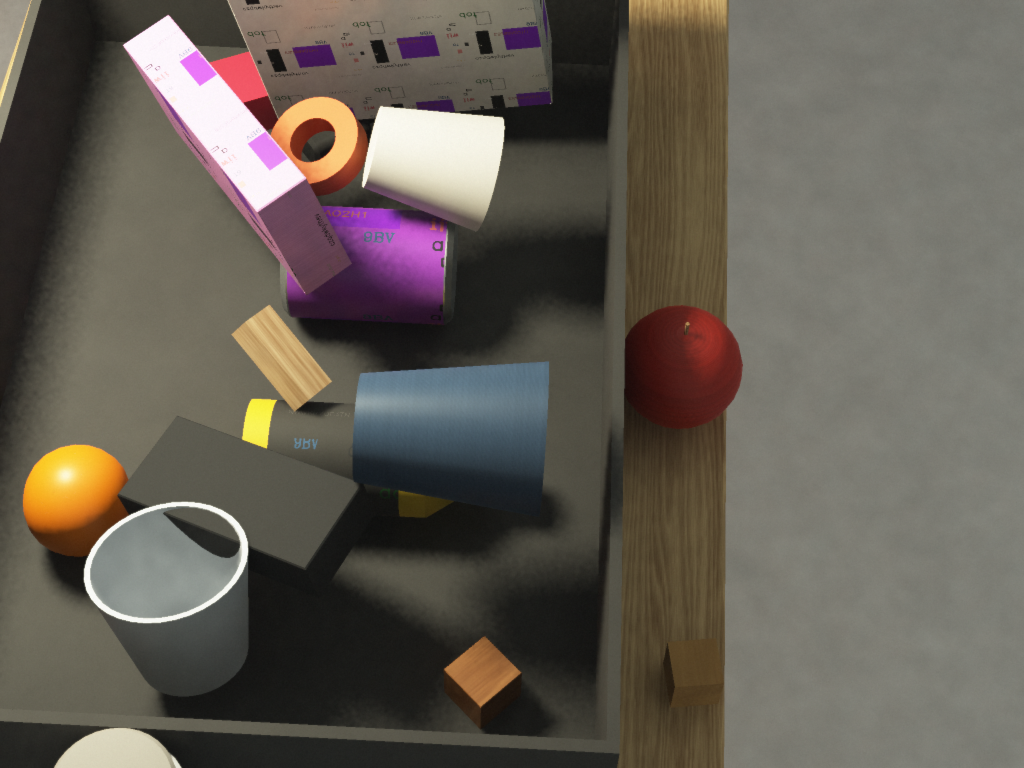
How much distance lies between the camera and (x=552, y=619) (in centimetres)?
102.8

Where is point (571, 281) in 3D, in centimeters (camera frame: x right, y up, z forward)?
(4.1, 7.0, 117.3)

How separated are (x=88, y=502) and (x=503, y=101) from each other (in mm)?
405

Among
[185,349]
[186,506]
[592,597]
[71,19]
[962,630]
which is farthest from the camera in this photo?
[962,630]

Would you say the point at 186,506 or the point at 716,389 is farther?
the point at 716,389

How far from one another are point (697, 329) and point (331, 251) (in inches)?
9.09

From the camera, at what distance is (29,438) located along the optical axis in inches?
43.03

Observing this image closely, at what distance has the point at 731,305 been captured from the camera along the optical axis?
2.074 metres

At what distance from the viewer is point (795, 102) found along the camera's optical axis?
7.432 ft

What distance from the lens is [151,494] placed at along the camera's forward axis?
0.975 meters

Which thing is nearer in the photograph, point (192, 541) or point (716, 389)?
point (192, 541)

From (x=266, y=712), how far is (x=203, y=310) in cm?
29.6

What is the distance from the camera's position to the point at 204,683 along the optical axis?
954 mm

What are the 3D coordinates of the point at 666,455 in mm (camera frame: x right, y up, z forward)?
(99, -46, 1099)

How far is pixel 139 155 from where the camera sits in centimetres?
122.9

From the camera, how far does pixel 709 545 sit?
1.062 m

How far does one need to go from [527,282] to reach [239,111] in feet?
0.791
